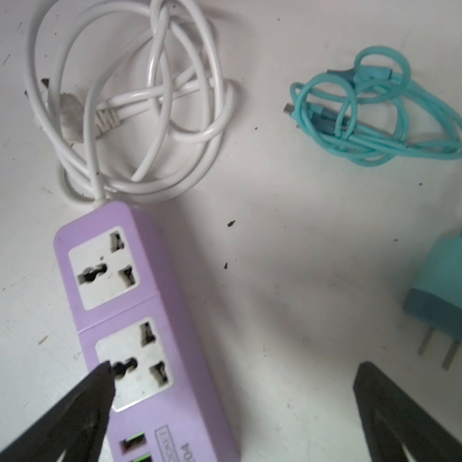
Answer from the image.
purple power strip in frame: Yep.
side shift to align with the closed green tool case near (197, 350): Not in this picture.
